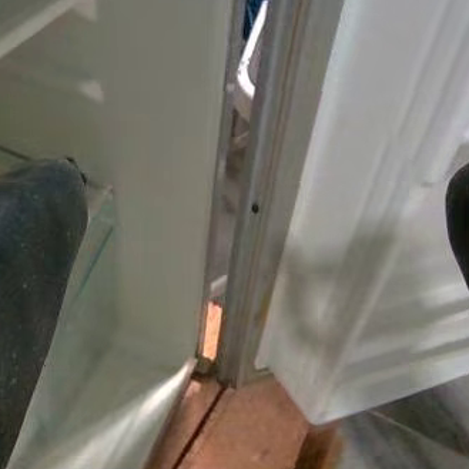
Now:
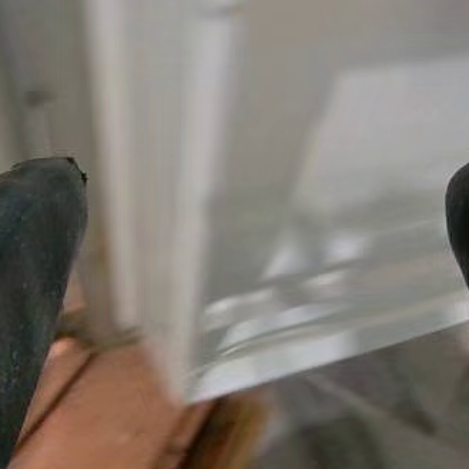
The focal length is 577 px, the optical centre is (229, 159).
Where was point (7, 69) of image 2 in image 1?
[228, 190]
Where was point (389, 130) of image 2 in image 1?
hidden
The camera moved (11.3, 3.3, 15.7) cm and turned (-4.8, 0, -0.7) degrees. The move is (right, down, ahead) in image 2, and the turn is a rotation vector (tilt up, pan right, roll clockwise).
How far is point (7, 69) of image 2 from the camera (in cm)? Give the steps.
Match in image 1: (228, 190)
Lens distortion: small
With the camera's turn undone = (228, 190) rotated by (4.8, 0, 0.7) degrees = (228, 142)
Shift in x = 228 − 7 = 221 px
Pixels from centre = 228 − 229 = -1 px
Depth = (focal length × move right − pixels from centre × move ahead) ÷ shift = (577 × 11.3 − (-1) × 15.7) ÷ 221 = (6520.1 − (-15.7)) ÷ 221 = 6535.8 ÷ 221 = 29.6 cm
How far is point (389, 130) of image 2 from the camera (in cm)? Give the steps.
Match in image 1: hidden, so can't triangulate
Estimated depth ≈ 39.9 cm
